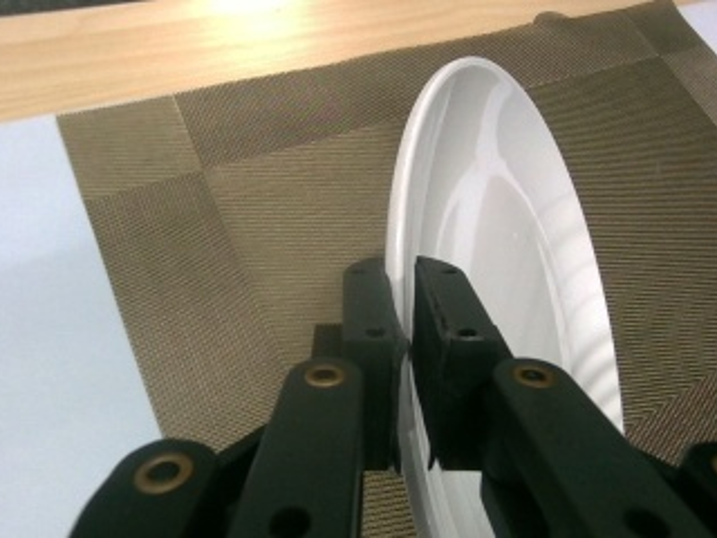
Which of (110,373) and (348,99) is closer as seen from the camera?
(110,373)

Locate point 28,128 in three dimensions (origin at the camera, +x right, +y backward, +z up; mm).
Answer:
(-156, -225, 66)

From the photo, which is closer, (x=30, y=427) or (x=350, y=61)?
(x=30, y=427)

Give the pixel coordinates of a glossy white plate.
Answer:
(505,225)

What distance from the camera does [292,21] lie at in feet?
1.031

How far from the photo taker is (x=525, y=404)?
0.066 metres

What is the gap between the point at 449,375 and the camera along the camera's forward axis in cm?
7.9

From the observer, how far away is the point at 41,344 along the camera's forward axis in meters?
0.192

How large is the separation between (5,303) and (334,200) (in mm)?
152

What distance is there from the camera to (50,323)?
0.196 meters

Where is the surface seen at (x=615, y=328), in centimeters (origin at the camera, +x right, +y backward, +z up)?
(13.8, -26.2, -3.2)

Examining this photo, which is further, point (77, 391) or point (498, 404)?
point (77, 391)

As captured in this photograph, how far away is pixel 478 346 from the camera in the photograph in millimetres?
78

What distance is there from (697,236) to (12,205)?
37.6 centimetres

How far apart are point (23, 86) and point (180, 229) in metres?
0.128

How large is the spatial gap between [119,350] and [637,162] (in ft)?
1.055

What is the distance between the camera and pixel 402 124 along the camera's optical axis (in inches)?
11.07

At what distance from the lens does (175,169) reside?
0.235 meters

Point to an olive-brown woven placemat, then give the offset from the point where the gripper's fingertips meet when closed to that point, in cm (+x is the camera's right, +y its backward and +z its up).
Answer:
(247, 189), offset (-6.4, -12.8, 4.6)
